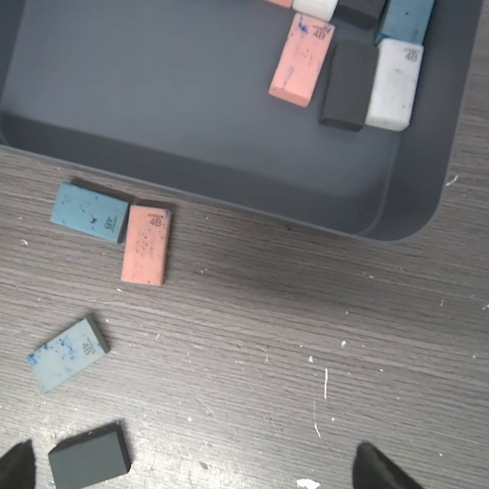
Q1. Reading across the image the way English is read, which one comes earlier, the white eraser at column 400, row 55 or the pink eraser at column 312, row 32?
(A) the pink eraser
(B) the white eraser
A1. A

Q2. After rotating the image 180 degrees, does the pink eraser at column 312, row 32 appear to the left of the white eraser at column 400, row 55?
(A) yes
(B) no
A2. B

